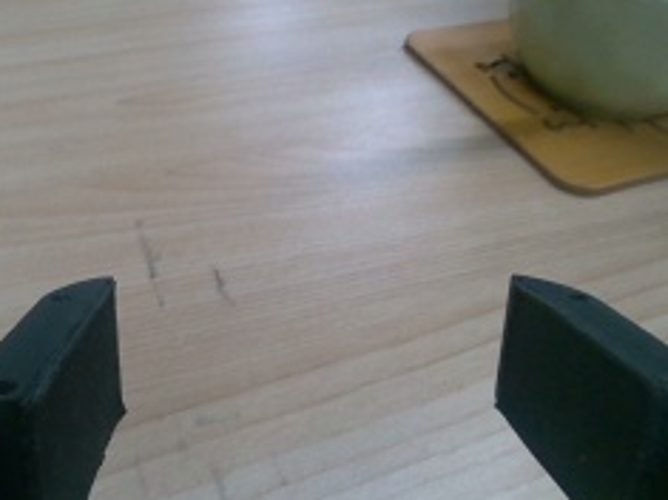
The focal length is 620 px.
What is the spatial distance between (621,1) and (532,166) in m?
0.067

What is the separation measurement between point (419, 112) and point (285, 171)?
0.266 ft

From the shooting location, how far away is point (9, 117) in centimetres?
25.3

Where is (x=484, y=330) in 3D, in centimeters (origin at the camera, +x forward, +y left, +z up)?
(20.8, -4.8, -2.7)

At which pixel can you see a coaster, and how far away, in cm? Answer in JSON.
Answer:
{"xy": [612, 134], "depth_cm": 29.8}

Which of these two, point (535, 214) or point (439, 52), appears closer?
point (535, 214)

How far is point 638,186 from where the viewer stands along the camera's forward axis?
0.917 feet

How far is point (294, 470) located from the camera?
0.532 feet

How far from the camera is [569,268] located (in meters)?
0.236

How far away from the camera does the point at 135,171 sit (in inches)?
9.41

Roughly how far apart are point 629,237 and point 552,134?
0.062m

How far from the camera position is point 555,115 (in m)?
0.303

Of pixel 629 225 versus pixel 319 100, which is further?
pixel 319 100

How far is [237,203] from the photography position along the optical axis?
235mm

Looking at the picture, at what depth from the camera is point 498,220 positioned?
0.820 feet

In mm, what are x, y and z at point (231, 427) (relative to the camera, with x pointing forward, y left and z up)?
(168, 29, -50)

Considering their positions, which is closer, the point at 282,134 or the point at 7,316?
the point at 7,316
